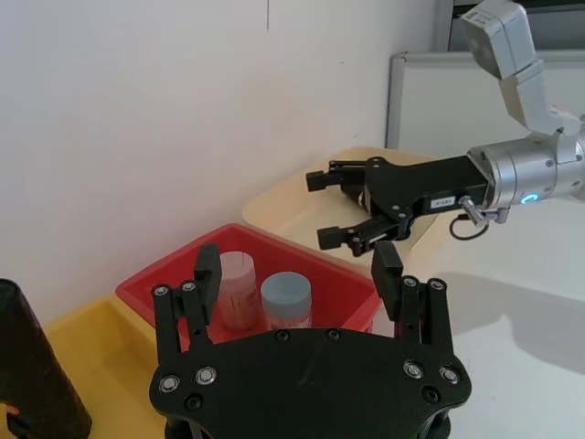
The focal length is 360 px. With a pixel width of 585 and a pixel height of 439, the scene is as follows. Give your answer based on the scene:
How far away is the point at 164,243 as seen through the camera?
482mm

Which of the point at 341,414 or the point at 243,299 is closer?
the point at 341,414

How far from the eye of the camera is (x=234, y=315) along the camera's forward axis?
1.352 ft

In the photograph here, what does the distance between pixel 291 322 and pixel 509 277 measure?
364 mm

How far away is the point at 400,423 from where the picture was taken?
0.096m

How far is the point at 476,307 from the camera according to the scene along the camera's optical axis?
47.7 cm

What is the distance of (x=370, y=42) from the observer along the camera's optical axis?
0.777 m

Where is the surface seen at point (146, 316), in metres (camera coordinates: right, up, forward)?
(-0.144, -0.095, 0.357)

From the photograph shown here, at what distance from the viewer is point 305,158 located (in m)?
0.697

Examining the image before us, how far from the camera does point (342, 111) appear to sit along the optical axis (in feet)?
2.486

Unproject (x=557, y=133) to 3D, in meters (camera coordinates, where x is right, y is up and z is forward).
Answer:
(0.206, 0.068, 0.276)

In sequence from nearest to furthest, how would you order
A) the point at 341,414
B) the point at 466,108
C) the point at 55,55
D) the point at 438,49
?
the point at 341,414 < the point at 55,55 < the point at 466,108 < the point at 438,49

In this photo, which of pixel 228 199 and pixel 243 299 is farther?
pixel 228 199

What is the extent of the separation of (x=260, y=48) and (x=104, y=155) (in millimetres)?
279

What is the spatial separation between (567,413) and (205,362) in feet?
1.330

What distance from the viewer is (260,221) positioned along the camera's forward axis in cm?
57.1

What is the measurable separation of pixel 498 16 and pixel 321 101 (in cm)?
48.7

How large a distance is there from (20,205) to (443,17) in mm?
1208

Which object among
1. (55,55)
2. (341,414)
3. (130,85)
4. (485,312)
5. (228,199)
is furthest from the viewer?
(228,199)

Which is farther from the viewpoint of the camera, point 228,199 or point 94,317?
point 228,199

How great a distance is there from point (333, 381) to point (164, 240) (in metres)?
0.416

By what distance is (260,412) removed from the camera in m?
0.099

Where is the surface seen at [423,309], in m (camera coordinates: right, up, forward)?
(0.055, -0.037, 0.150)
